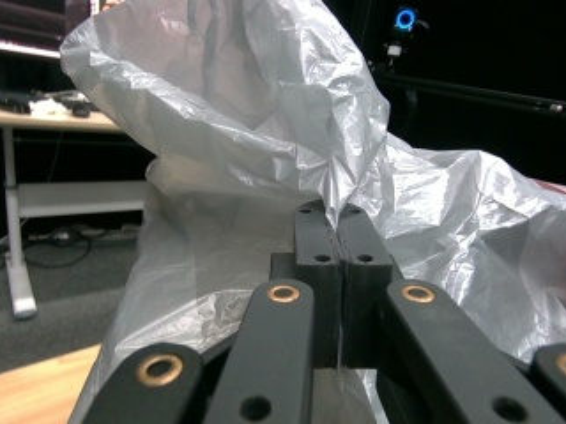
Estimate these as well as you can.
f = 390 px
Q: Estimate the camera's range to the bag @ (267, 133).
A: 0.142 meters.
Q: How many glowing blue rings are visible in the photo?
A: One ring.
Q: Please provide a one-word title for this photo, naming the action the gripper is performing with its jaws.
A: Pinching
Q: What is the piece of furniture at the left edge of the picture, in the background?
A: It is a table with a pale leg.
